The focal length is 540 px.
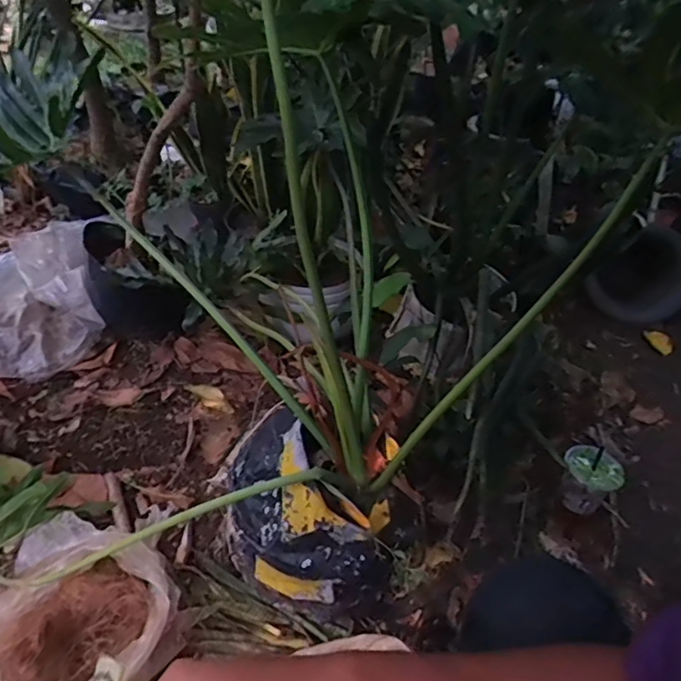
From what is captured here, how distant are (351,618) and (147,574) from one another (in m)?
0.31

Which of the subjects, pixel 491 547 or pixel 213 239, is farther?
pixel 213 239

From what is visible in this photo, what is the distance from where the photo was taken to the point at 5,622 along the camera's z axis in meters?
0.67

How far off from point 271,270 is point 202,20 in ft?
1.71

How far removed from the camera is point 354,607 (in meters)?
0.82

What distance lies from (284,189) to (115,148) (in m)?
0.69

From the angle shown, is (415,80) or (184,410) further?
(415,80)

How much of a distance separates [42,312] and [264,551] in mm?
879

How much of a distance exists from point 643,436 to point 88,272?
1213 millimetres

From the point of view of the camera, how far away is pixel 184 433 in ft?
3.39

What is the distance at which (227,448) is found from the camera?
1.03 m

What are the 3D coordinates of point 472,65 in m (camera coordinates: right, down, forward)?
(0.573, -1.191, 2.351)

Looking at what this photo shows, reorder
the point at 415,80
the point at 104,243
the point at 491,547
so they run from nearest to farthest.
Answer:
the point at 491,547
the point at 104,243
the point at 415,80

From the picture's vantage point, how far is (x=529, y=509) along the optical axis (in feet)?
3.07

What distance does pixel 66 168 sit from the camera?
165.8 cm

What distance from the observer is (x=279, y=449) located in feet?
2.31

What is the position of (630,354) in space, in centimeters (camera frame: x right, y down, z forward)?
(67.1, 3.2, 125.6)

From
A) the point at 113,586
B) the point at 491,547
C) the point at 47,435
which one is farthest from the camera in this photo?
the point at 47,435

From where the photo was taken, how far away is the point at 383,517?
27.13 inches

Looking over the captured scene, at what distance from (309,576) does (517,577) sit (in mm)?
332

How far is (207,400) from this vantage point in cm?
112.6

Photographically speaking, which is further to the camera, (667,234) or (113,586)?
(667,234)

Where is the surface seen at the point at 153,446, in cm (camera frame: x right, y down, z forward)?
(-35.0, 19.7, 101.5)
